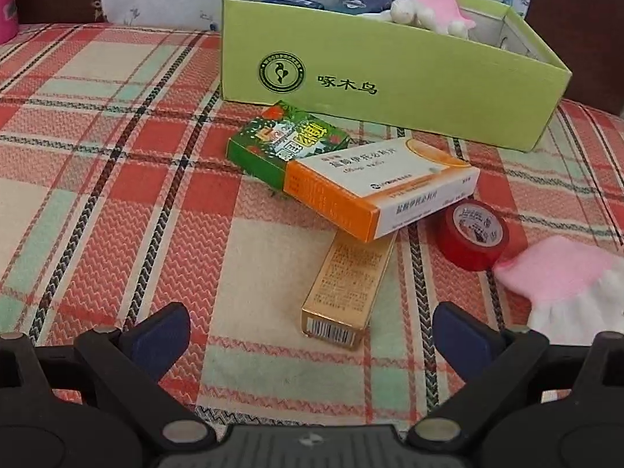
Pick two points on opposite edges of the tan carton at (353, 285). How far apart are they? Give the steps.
Real size ≈ 3.0 cm
Edges: (317, 275), (376, 293)
Size in pixels = √((376 − 317)² + (293 − 275)²) = 62 px
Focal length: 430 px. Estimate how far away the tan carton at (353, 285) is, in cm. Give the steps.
Depth = focal length × real size ÷ size in pixels = 430 × 3.0 ÷ 62 = 20.8 cm
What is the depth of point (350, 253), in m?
0.219
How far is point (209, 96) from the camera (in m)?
0.335
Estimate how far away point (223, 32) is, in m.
0.290
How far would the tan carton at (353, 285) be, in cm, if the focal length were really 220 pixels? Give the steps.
Depth = focal length × real size ÷ size in pixels = 220 × 3.0 ÷ 62 = 10.6 cm
